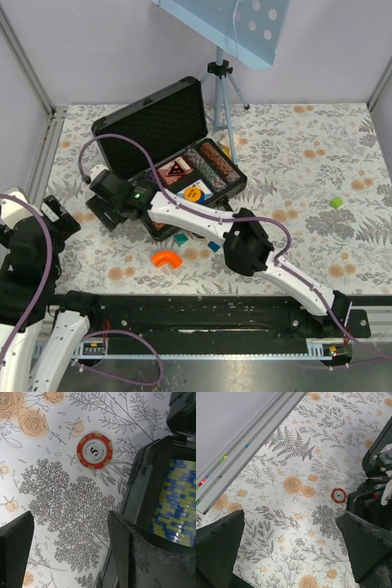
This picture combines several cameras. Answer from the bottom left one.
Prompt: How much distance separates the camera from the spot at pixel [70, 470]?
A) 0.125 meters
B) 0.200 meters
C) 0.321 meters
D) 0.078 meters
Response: B

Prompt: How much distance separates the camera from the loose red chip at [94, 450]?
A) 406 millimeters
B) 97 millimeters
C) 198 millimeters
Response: C

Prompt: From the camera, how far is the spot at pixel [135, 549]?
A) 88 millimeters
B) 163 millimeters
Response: A

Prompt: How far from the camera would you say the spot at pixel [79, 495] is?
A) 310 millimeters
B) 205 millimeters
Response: B

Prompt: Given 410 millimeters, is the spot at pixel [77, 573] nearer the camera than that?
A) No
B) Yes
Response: B

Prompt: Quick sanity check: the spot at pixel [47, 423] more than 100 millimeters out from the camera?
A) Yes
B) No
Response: A

